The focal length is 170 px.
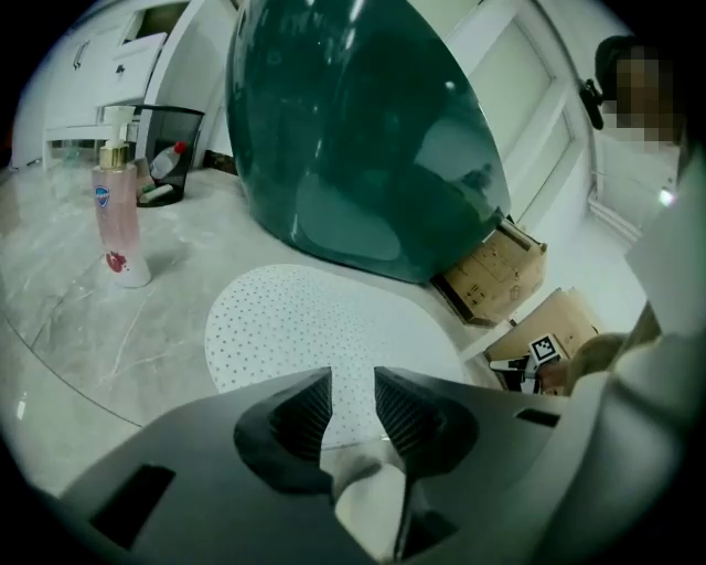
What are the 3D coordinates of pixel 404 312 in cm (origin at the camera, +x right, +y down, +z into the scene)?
(16.5, 9.5, 52.5)

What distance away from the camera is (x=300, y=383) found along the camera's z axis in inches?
3.37

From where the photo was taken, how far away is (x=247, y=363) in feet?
0.654

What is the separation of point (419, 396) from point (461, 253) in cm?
73.7

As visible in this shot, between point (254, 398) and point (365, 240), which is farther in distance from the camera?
point (365, 240)

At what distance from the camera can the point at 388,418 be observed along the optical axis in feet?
0.307

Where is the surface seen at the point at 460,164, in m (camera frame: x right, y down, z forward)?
(0.261, -0.290, 0.315)

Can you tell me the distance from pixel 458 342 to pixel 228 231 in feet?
2.788

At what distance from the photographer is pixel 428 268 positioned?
0.661 metres

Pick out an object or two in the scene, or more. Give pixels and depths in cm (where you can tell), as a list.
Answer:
- mat [299, 319]: 30.3 cm
- pink pump bottle [117, 216]
- black wire bin [167, 153]
- tub [353, 134]: 23.9 cm

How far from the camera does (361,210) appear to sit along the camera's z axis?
0.376 metres

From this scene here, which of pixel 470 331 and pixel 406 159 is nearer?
pixel 406 159

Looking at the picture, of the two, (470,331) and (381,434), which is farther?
(470,331)

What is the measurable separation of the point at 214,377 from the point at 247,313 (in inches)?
4.53

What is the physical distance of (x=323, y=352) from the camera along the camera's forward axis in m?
0.281

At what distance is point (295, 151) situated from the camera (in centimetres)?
25.7

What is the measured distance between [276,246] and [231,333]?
0.273m

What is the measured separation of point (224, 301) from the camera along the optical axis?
0.784 feet
